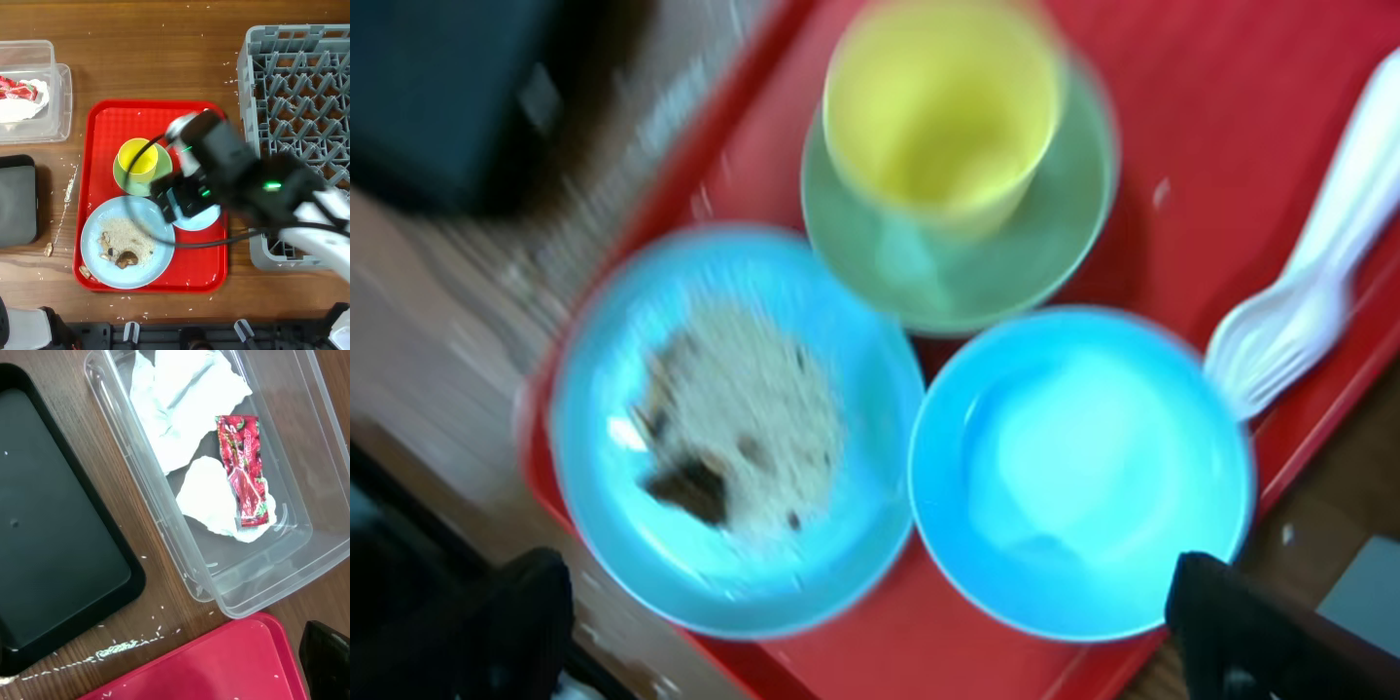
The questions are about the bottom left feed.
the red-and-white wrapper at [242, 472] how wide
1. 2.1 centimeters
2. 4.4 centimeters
2
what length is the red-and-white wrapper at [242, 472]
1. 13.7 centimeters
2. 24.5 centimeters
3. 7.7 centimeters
1
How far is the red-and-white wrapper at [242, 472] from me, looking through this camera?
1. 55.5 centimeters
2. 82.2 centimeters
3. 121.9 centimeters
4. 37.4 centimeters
4
